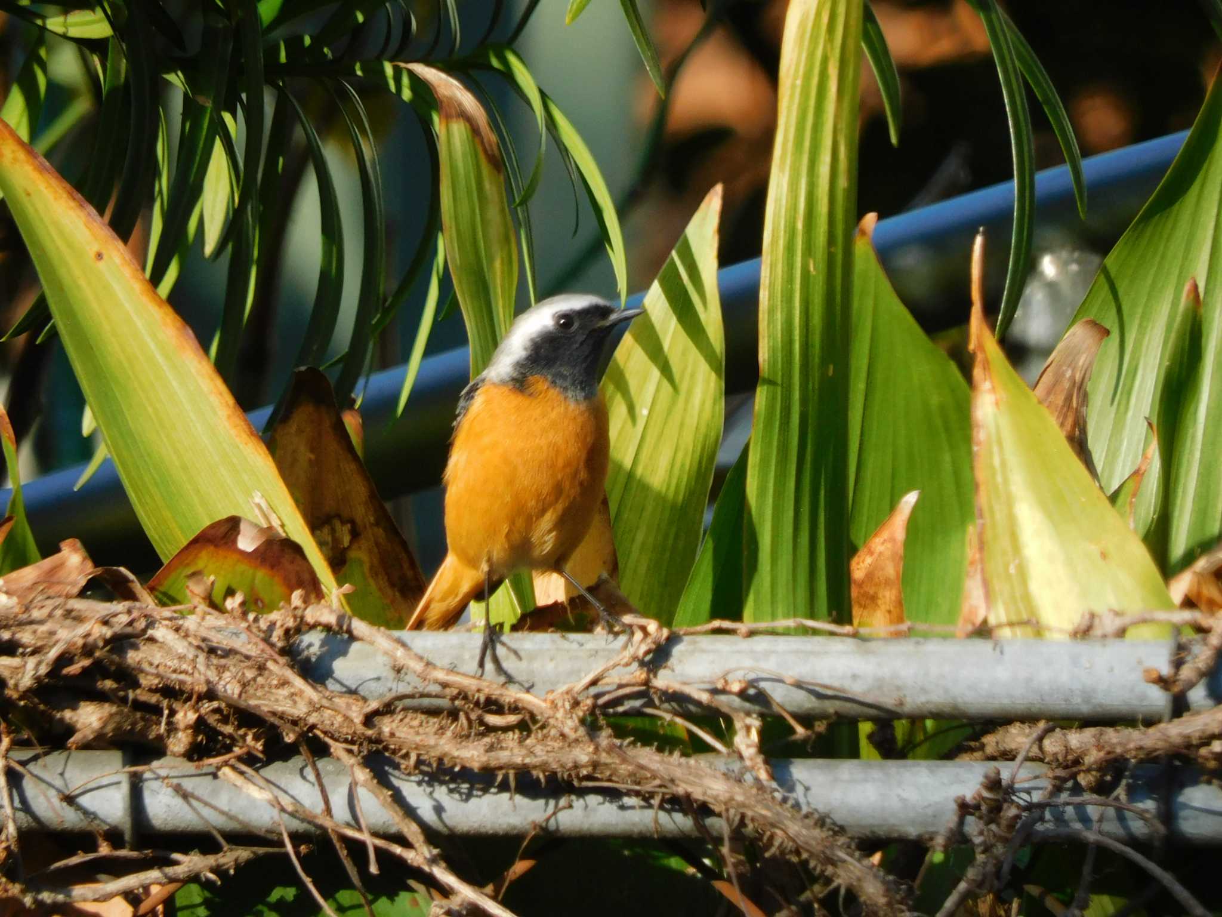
Let me know whether the yellow-green leaf seen at (x=669, y=419) exceeds 60 mm in width.
(A) No
(B) Yes
=> (A) No
How much is the width of the brown dry leaf sheath seen at (x=1072, y=384)?
=> 15 mm.
So how long's the brown dry leaf sheath seen at (x=1072, y=384)?
(A) 46 mm
(B) 94 mm
=> (A) 46 mm
How distant is the brown dry leaf sheath seen at (x=1072, y=384) from the galvanized metal pipe seen at (x=815, y=676)?
(A) 154 mm
(B) 46 mm
(C) 84 mm
=> (A) 154 mm
